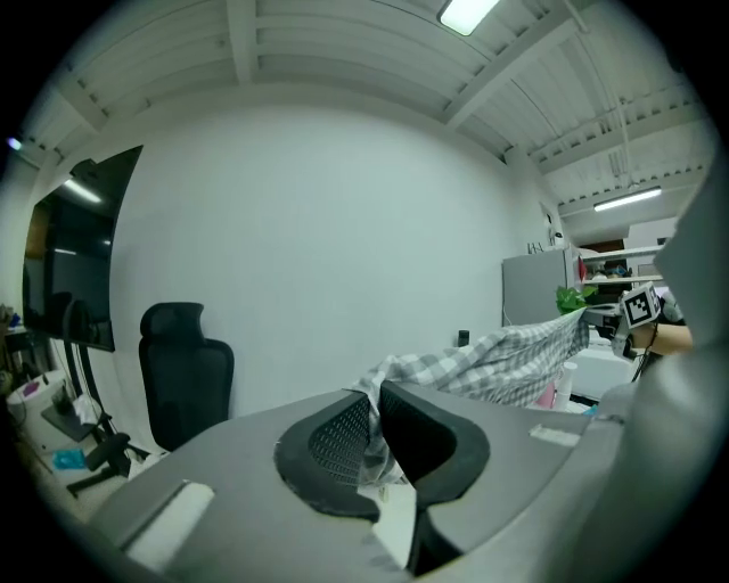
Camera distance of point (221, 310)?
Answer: around 0.619 meters
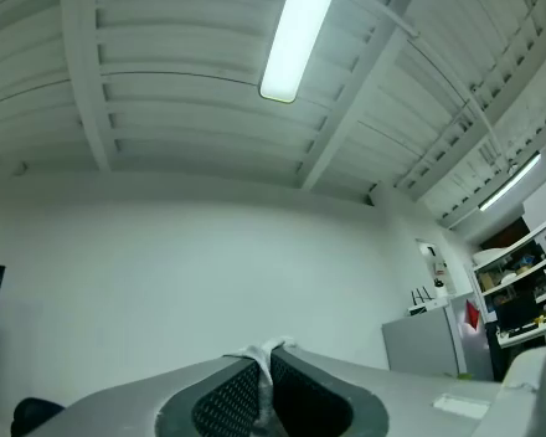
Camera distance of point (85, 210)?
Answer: around 0.909 meters
